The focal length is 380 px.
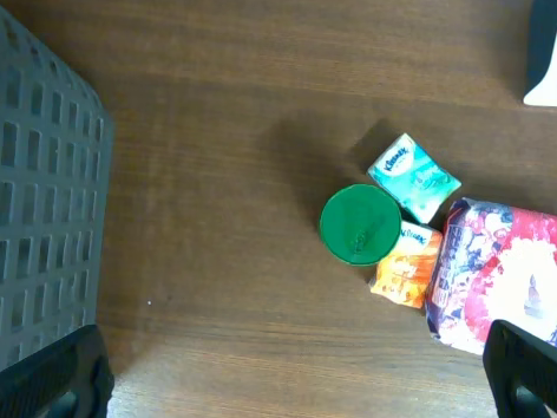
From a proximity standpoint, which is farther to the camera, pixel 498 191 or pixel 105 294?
pixel 105 294

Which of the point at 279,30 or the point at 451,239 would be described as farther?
the point at 279,30

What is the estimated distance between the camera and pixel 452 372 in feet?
1.243

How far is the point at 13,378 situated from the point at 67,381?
0.015 m

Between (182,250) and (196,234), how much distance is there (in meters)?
0.023

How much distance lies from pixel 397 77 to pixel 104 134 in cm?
30.1

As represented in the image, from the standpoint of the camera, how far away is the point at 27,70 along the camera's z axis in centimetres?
25.5

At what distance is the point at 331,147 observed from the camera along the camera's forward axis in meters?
0.394

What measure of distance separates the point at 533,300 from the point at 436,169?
13.9 cm

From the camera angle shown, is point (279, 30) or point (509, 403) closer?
point (509, 403)

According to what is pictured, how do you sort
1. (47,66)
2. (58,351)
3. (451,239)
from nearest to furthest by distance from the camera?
(58,351), (47,66), (451,239)

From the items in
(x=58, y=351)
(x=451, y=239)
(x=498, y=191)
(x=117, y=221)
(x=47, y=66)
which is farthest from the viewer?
(x=117, y=221)

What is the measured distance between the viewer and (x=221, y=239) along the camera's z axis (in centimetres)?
40.2

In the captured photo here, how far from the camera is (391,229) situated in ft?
0.997

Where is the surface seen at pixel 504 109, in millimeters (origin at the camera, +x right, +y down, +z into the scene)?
(232, -103, 379)

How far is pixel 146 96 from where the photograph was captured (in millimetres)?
411

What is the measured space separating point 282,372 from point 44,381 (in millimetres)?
349

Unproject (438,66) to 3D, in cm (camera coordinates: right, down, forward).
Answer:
(16.5, -14.7, 38.6)

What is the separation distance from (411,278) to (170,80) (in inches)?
12.49

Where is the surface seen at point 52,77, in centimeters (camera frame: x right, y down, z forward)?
(-16.4, -9.6, 28.5)

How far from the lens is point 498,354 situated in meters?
0.087

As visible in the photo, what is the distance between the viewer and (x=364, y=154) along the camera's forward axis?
39.1 centimetres

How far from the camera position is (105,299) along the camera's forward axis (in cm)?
41.1
